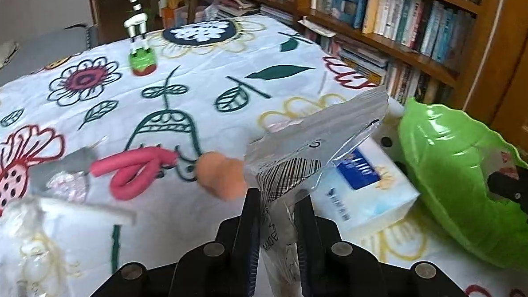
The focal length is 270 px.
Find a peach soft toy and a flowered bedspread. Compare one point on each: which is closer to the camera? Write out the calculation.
Peach soft toy: pixel (220, 174), depth ≈ 22.8 cm
Flowered bedspread: pixel (225, 80), depth ≈ 39.7 cm
Comparison: 22.8 < 39.7
Closer: peach soft toy
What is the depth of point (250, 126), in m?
0.324
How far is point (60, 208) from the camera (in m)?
0.197
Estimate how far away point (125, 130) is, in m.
0.299
